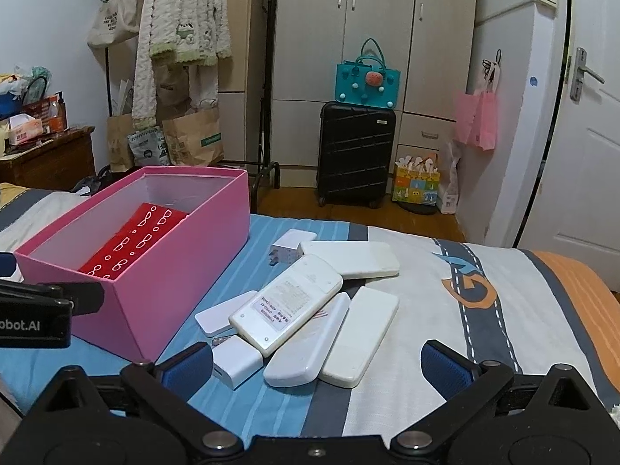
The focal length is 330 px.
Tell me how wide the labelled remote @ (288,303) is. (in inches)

Looks like 2.2 inches.

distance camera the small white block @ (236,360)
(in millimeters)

It's about 290 millimeters away.

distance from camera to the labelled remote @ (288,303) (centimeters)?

I'd say 32.9 centimeters.

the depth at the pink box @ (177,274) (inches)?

Approximately 13.0 inches.

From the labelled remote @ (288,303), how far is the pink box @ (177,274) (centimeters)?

My estimate is 12.3 centimeters.

